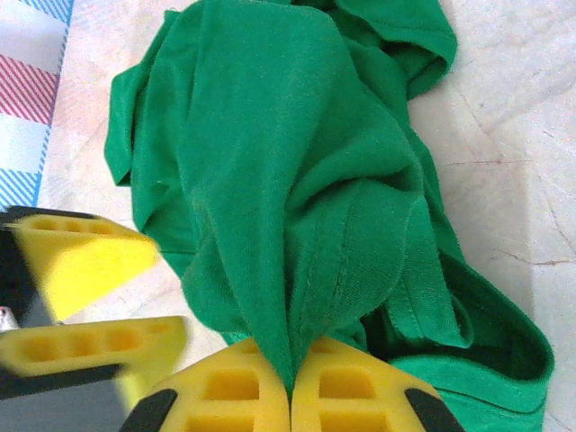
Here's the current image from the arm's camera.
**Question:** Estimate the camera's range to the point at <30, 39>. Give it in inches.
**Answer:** 22.1

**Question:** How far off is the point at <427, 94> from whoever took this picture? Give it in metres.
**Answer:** 0.203

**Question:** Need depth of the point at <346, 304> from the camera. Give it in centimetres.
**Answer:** 8.5

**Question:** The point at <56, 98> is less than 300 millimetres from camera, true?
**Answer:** No

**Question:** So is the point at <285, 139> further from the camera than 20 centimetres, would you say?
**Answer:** No

